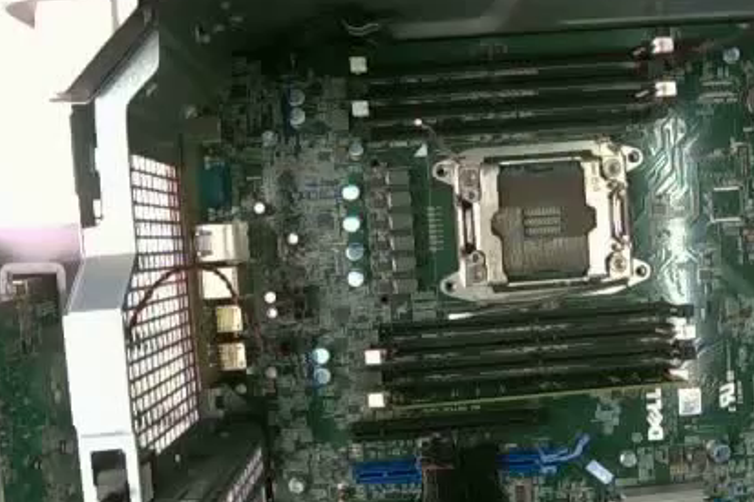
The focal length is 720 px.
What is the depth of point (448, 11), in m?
0.313
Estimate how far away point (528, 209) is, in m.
0.347
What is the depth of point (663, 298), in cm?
35.3
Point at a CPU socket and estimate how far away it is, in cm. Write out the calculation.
Position in the image: (541, 209)
Endpoints: (457, 227), (628, 214)
Apparent size = √((628 − 457)² + (227 − 214)²) = 171 px
Real size ≈ 8.3 cm
Depth = focal length × real size ÷ apparent size = 720 × 8.3 ÷ 171 = 34.9 cm
